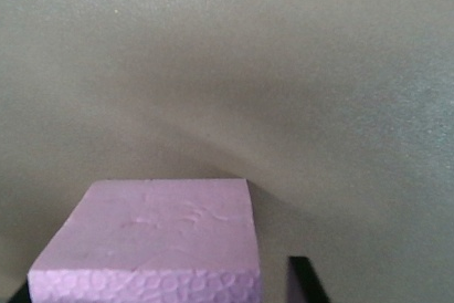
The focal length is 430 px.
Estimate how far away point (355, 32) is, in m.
0.15
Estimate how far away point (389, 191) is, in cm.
16.8
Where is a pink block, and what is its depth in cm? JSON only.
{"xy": [144, 284], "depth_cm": 11.0}
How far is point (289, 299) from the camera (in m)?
0.15
